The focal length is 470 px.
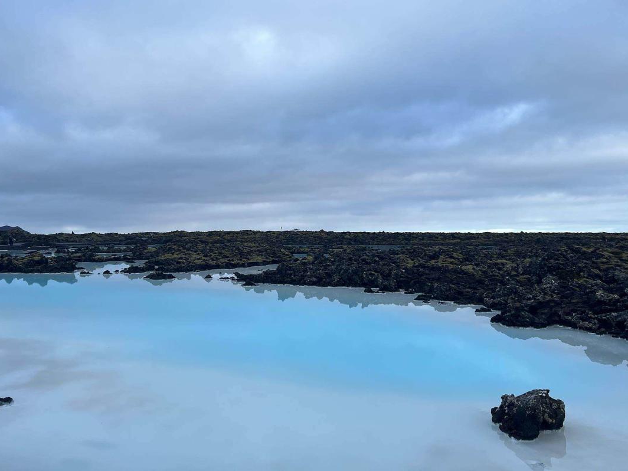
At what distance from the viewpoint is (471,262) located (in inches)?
1326

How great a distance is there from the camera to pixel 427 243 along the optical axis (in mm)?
74156

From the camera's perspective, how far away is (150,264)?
42.0 metres

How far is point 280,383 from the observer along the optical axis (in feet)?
37.1

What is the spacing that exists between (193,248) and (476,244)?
4197 centimetres

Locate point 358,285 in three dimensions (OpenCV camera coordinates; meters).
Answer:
(2.73, 3.11, 28.94)

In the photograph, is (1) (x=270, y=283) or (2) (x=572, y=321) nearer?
(2) (x=572, y=321)

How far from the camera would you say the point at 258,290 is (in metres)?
28.9

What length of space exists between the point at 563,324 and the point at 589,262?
10676mm

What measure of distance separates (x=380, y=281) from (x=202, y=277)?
15.4 metres

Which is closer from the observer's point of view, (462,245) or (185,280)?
(185,280)

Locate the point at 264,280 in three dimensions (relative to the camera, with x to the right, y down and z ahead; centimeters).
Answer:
(-336, 303, 3172)

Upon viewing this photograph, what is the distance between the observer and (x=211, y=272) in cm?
3895

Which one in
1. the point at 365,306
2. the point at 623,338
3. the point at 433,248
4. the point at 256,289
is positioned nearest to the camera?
the point at 623,338

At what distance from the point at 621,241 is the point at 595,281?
40.1 m

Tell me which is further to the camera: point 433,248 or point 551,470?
point 433,248

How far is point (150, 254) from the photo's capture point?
53010 mm

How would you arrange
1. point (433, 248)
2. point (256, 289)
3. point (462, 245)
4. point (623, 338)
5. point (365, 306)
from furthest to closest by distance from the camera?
point (462, 245), point (433, 248), point (256, 289), point (365, 306), point (623, 338)

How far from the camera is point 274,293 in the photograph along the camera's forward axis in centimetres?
2769

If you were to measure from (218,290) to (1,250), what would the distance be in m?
47.1

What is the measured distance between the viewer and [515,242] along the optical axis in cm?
7112

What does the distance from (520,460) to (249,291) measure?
21.9m

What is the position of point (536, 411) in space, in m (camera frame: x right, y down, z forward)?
(3.91, 3.10, 8.33)
